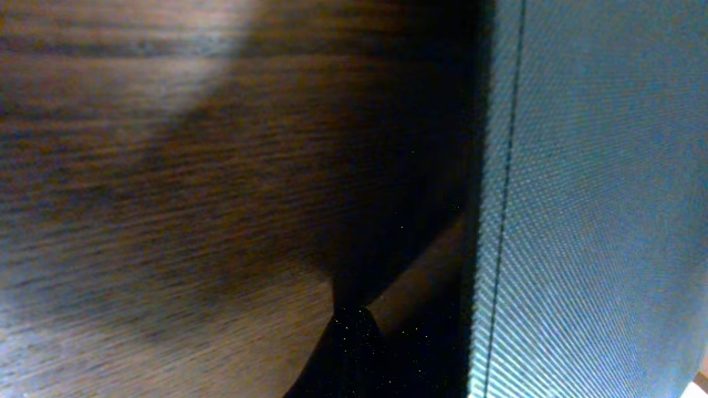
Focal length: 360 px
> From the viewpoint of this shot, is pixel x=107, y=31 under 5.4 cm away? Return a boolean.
True
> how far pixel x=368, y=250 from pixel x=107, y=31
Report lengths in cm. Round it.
6 cm.
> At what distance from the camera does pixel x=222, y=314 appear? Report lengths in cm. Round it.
7 cm.
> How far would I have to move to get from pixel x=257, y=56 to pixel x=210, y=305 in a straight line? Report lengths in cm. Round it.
4 cm.
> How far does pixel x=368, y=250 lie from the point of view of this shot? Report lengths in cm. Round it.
8 cm.
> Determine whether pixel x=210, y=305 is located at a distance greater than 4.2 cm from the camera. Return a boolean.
True
